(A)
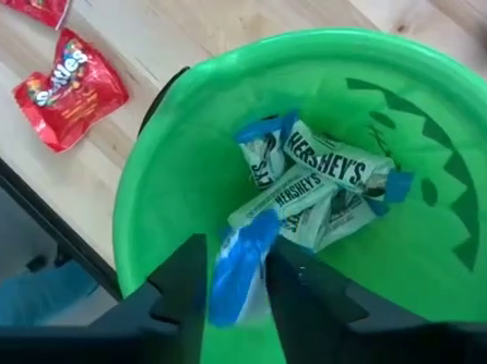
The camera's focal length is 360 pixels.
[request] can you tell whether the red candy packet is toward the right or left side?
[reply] left
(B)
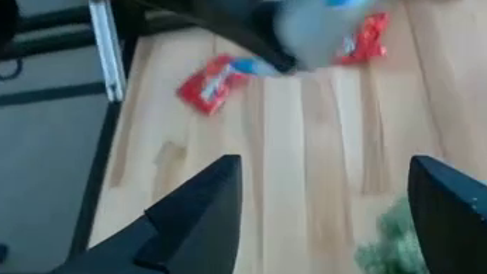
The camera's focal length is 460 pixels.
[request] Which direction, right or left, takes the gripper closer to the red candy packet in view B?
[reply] right
